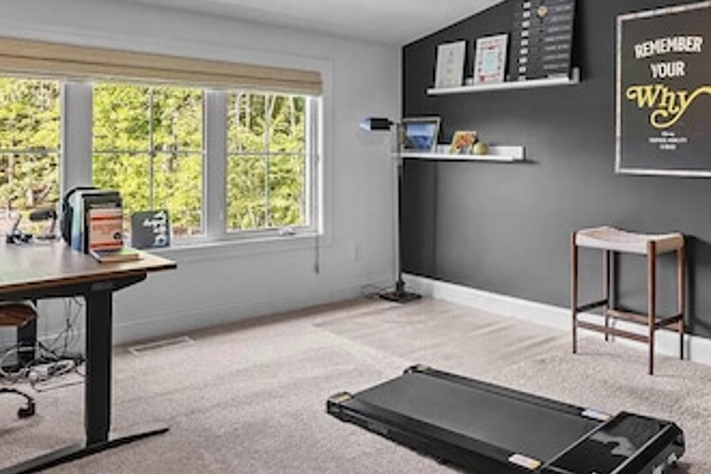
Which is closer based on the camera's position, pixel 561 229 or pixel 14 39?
pixel 14 39

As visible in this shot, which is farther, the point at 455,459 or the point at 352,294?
the point at 352,294

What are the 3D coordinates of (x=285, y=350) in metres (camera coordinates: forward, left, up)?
(4.20, 0.41, -0.66)

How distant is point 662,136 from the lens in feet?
12.7

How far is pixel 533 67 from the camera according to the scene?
14.8ft

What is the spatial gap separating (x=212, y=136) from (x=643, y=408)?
316 cm

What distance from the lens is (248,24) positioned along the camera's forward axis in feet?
15.4

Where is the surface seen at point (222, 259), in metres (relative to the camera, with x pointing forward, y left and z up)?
(4.78, 0.90, -0.14)

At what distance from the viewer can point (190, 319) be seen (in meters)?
4.66

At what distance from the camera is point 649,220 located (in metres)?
4.04

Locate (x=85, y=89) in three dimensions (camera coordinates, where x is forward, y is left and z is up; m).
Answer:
(4.13, 1.62, 0.90)

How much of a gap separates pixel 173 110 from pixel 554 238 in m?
2.71

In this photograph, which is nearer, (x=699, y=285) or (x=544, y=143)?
(x=699, y=285)

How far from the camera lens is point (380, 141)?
560 cm

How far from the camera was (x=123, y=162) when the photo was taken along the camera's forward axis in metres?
4.38

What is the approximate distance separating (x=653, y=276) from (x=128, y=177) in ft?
10.5

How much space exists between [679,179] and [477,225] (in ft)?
5.37

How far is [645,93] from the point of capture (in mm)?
3932

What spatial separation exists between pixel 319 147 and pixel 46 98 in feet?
6.39

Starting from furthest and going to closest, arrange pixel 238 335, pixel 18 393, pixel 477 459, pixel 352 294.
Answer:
pixel 352 294 > pixel 238 335 > pixel 18 393 > pixel 477 459

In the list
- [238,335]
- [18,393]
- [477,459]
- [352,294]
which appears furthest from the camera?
[352,294]

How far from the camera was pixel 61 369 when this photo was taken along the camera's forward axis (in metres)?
3.90

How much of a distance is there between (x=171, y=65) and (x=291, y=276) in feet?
5.80
